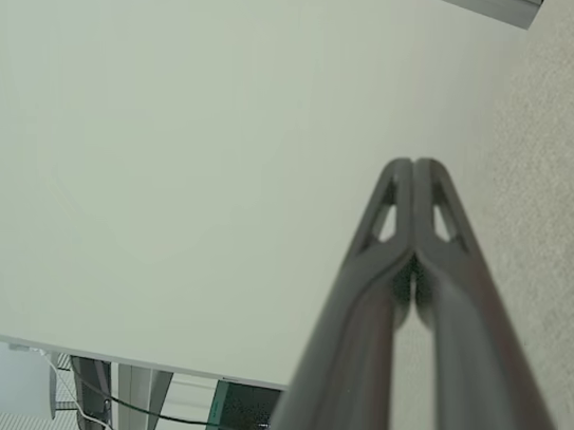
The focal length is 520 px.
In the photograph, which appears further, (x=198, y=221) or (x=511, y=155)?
(x=198, y=221)

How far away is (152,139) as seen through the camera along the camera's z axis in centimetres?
87.3

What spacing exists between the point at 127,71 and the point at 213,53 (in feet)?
0.429

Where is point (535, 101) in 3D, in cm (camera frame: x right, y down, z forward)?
(15.4, -7.0, 29.8)

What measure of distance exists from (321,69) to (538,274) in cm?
54.1

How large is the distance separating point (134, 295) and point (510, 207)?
966mm

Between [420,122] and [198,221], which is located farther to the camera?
[198,221]

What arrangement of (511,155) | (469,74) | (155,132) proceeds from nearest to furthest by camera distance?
(511,155)
(469,74)
(155,132)

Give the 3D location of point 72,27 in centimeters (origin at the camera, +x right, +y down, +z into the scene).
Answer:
(-28.5, -25.5, 75.6)

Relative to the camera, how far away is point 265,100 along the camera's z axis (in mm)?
782

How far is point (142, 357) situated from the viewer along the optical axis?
1.299 metres

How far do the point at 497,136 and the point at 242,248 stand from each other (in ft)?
2.328

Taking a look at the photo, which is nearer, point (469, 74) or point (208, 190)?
point (469, 74)

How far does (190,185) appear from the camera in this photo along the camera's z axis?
925mm

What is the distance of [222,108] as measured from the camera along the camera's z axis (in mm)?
805

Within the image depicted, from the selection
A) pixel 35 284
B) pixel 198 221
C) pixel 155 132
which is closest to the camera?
pixel 155 132

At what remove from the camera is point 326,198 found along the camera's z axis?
2.929ft

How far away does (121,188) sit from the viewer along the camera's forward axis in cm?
95.6

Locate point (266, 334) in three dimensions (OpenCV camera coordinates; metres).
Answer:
(-0.037, 0.252, 1.194)

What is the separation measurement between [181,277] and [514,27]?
77.3 centimetres

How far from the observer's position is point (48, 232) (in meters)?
1.060

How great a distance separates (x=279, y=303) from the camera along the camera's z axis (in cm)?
111.1

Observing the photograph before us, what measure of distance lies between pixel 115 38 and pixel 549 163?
0.656 metres
